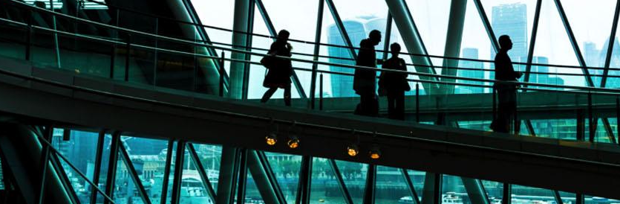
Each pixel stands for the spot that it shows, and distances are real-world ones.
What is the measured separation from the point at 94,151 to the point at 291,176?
6633 millimetres

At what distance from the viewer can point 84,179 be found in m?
27.1

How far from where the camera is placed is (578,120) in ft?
51.7

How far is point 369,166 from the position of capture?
2553 centimetres

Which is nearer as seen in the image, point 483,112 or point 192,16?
point 483,112

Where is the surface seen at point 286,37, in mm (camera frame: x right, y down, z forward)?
(-494, -1393, 18582)

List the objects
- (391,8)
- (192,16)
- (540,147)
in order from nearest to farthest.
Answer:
(540,147), (391,8), (192,16)

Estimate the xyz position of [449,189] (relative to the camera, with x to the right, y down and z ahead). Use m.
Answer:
(4.01, 2.51, 24.42)

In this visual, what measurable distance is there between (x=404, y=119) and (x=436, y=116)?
25.8 inches

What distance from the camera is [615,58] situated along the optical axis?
2623 cm

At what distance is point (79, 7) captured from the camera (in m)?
28.9

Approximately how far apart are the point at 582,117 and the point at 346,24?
16.0 m

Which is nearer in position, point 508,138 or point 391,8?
point 508,138

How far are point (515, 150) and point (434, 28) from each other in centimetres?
1302

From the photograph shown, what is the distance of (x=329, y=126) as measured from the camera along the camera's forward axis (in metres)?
17.6

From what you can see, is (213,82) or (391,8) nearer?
(213,82)

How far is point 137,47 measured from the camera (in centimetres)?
1847

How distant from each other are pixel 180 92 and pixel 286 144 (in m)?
2.49

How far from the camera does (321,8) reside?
31202 millimetres

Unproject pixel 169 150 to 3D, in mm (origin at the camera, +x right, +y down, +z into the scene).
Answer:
(-4645, 1586, 28882)

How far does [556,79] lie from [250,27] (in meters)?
13.2

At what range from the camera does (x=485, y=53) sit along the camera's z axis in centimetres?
2798

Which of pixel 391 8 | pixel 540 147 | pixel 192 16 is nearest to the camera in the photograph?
pixel 540 147
